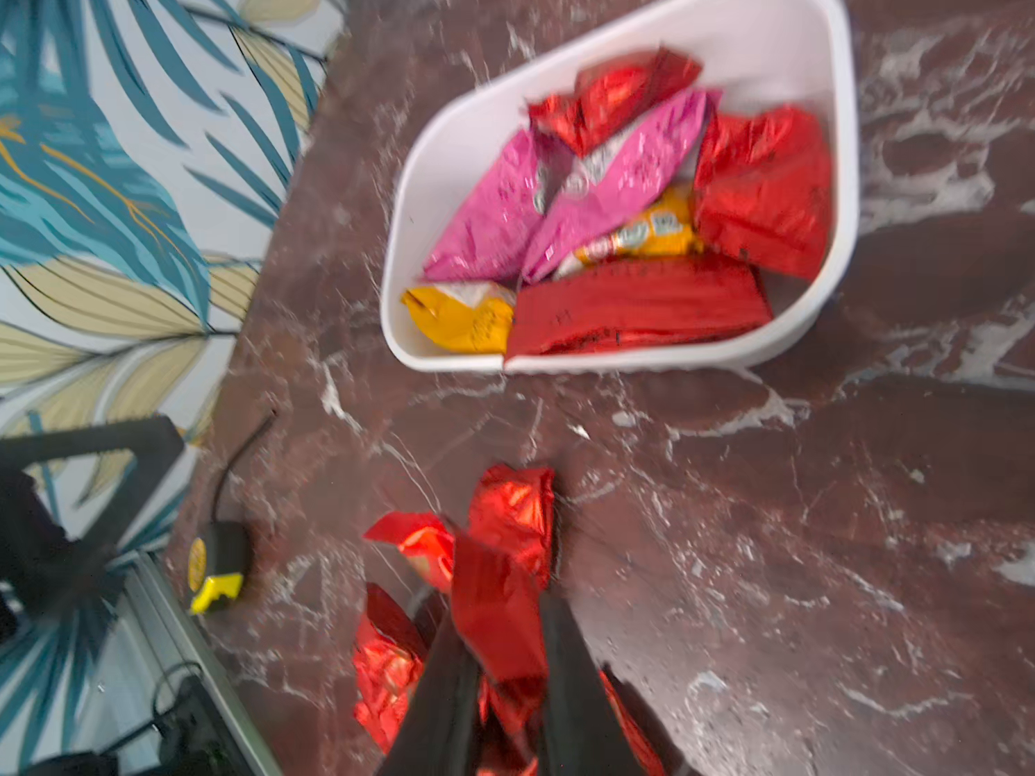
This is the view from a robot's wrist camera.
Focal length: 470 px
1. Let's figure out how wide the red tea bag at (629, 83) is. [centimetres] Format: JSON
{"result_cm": 3.1}
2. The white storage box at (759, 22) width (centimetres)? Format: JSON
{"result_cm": 16.8}
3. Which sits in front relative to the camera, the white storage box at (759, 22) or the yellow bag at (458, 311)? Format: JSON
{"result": "white storage box"}
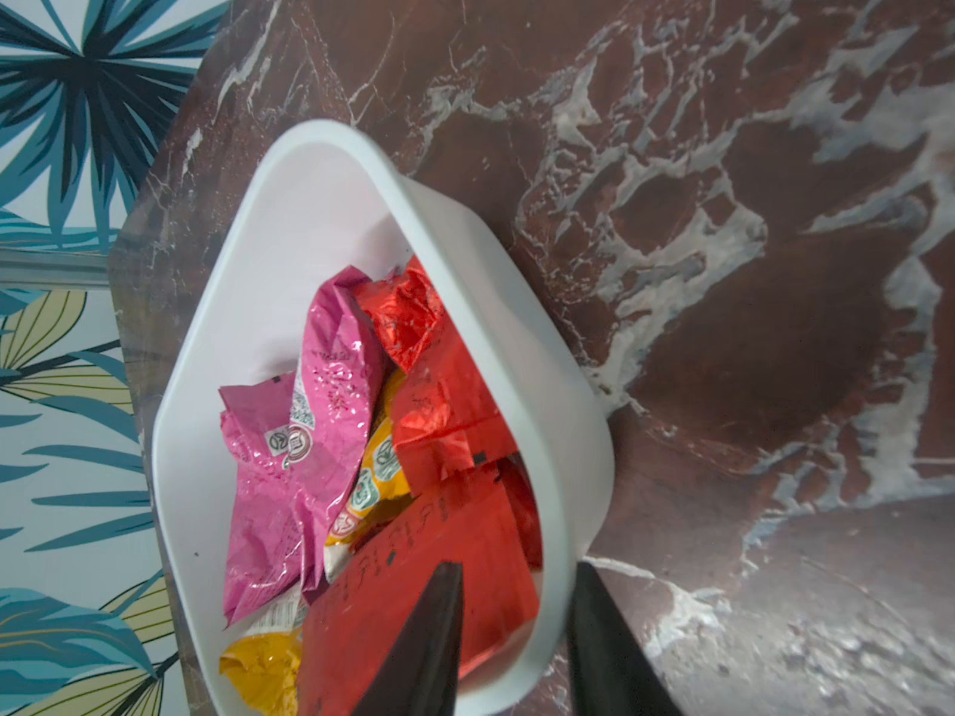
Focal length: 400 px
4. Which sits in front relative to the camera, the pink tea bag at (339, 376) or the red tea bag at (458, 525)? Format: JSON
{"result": "red tea bag"}
